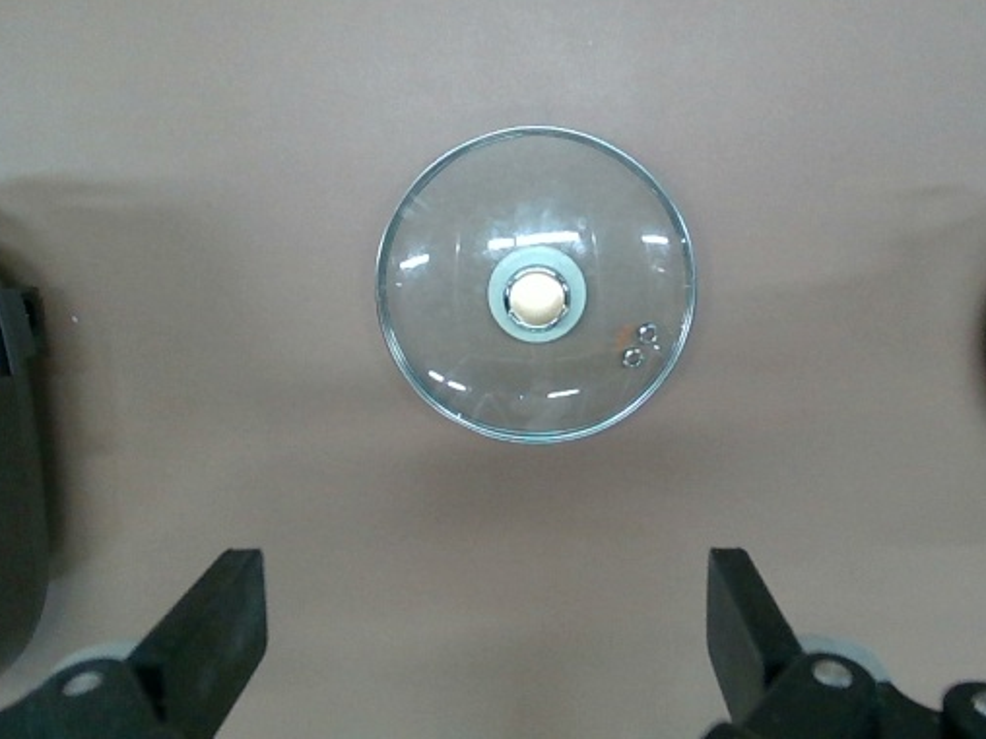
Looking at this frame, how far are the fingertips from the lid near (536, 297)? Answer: It's 34.7 cm.
